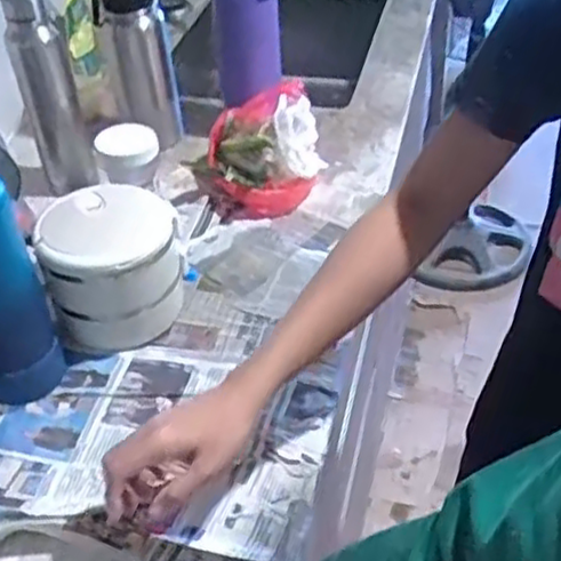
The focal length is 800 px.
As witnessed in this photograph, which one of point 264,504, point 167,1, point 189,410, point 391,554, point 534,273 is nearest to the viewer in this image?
point 391,554

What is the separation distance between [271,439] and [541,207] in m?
1.79

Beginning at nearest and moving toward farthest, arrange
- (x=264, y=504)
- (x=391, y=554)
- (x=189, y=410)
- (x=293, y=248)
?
1. (x=391, y=554)
2. (x=189, y=410)
3. (x=264, y=504)
4. (x=293, y=248)

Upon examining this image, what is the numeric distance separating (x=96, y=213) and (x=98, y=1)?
1.370 ft

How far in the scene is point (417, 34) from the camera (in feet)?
4.88

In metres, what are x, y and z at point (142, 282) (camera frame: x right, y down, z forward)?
(-0.152, 0.003, 0.893)

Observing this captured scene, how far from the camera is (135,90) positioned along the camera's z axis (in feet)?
4.01

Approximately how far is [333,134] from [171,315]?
0.45 metres

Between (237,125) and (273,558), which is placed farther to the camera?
(237,125)

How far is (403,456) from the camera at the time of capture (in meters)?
1.94

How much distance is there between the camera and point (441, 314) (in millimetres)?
2192

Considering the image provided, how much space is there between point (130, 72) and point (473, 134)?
66.8 centimetres

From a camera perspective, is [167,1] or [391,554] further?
[167,1]

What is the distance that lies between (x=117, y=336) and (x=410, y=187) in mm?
373

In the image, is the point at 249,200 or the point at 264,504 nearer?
the point at 264,504

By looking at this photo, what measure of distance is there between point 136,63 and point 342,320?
0.64 metres

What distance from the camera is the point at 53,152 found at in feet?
3.82

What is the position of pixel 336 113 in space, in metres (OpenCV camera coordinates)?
(0.090, -0.266, 1.290)

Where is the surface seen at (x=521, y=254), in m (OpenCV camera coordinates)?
(0.684, -0.074, 2.250)

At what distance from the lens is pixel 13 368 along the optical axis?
82.1 cm

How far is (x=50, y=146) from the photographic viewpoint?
1160mm

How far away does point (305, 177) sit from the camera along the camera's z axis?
1107 millimetres

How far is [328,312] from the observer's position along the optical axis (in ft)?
2.35
